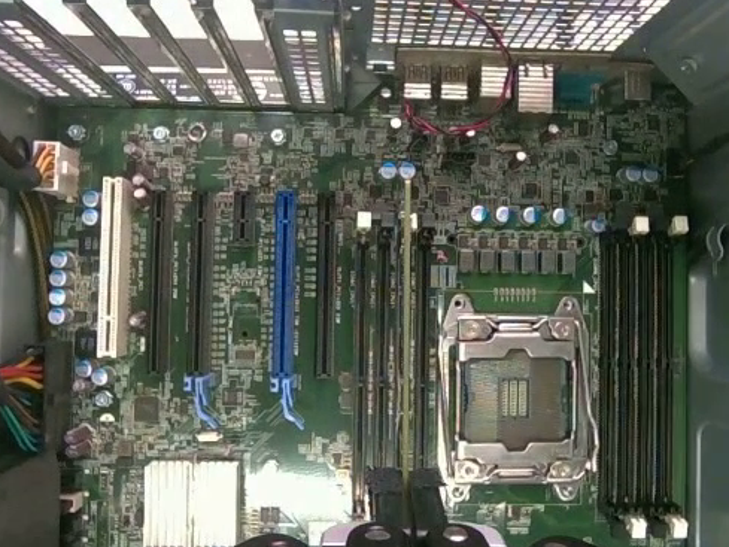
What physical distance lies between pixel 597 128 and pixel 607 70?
32 millimetres

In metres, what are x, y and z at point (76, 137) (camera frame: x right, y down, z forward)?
(-0.144, -0.068, 0.294)

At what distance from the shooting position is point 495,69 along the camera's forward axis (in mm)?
271

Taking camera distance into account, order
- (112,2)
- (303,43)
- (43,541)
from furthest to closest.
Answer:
1. (43,541)
2. (303,43)
3. (112,2)

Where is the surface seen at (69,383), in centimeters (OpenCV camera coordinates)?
(-14.3, 5.3, 28.5)

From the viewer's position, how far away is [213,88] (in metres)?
0.27

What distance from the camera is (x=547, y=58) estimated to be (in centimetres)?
26.8

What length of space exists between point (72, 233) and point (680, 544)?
34.6 cm

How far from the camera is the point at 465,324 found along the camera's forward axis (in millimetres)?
292

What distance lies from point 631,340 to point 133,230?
10.11 inches

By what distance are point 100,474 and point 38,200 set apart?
0.14 m

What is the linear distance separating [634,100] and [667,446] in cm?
17.4

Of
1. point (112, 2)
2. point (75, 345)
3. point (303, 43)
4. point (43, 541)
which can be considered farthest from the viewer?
point (75, 345)

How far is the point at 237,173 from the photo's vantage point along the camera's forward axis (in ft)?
0.97

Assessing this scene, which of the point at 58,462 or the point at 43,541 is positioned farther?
the point at 58,462

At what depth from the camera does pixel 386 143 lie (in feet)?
0.98

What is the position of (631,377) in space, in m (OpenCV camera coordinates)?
(0.135, 0.053, 0.294)

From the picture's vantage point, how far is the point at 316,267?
0.968 feet

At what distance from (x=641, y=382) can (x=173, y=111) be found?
0.28 metres

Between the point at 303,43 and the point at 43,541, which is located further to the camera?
the point at 43,541

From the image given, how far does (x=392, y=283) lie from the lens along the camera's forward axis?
0.29 meters

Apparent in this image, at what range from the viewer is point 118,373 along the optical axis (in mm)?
291

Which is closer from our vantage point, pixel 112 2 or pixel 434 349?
pixel 112 2
